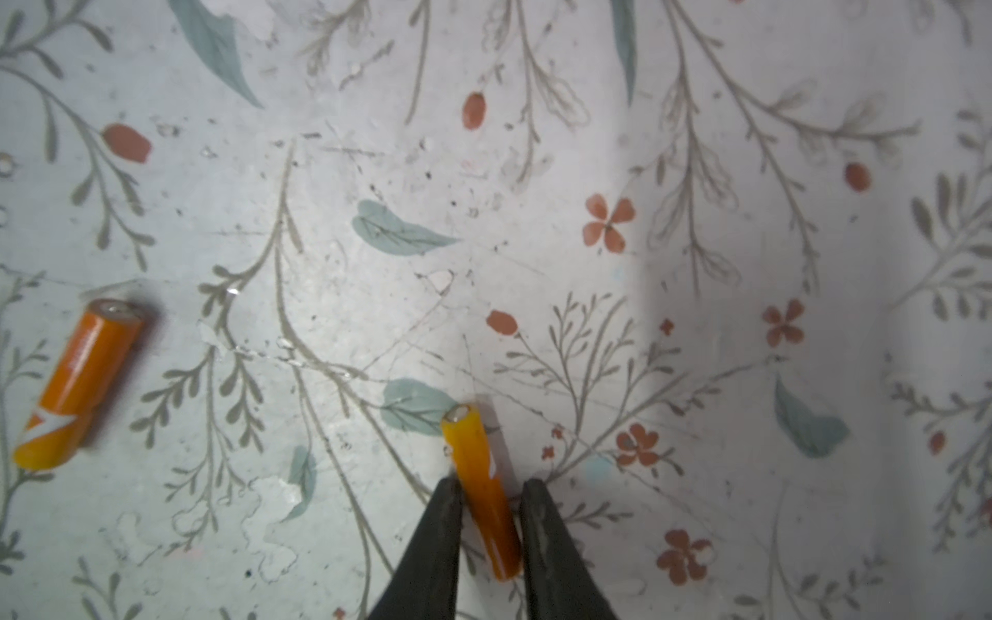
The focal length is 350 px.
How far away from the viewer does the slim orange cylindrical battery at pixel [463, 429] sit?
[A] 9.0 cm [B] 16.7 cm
A
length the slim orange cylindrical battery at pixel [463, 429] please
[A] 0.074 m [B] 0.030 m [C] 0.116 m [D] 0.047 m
D
